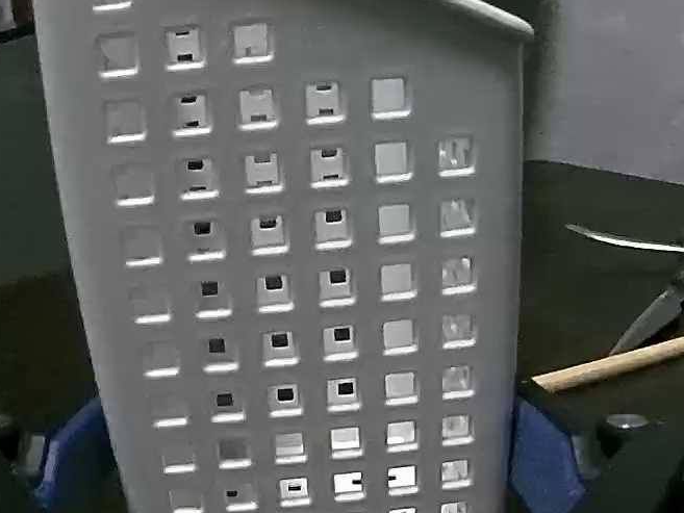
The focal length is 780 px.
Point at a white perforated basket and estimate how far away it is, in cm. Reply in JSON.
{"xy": [292, 253], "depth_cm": 10.2}
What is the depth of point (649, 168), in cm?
54.5
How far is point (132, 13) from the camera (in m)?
0.090
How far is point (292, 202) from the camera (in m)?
0.100
